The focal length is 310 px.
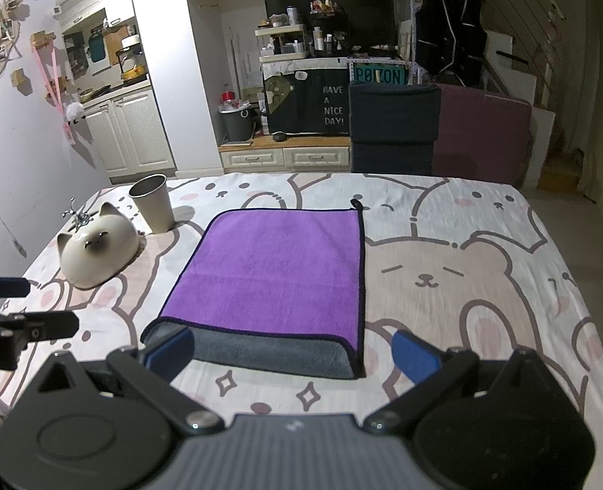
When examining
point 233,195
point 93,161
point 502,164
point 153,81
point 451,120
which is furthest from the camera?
point 153,81

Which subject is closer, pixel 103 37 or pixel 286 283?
pixel 286 283

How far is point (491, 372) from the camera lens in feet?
0.25

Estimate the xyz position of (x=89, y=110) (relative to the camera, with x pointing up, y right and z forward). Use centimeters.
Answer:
(124.3, -188.4, 207.1)

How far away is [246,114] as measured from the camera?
7.123 feet

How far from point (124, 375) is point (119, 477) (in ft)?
0.13

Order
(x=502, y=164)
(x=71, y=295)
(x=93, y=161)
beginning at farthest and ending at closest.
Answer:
(x=502, y=164) > (x=93, y=161) > (x=71, y=295)

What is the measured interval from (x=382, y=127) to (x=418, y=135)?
159 millimetres

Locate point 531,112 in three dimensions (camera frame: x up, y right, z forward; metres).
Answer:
(0.886, 1.497, 1.440)

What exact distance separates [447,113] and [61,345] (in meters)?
1.99

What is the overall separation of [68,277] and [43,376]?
1.779ft

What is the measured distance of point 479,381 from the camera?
0.08m

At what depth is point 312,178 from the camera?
27.15 inches

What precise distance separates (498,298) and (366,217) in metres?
0.28

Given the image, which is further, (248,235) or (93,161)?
(93,161)

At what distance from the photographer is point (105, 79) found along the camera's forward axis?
2.26 m

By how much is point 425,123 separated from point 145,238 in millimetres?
1115

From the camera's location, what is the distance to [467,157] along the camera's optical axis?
1.75 m

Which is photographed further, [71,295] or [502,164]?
[502,164]

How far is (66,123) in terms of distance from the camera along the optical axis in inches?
34.93

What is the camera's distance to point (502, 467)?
34 millimetres

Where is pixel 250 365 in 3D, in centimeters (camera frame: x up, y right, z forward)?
(-14.5, -6.1, 34.8)

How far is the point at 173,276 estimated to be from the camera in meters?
0.49
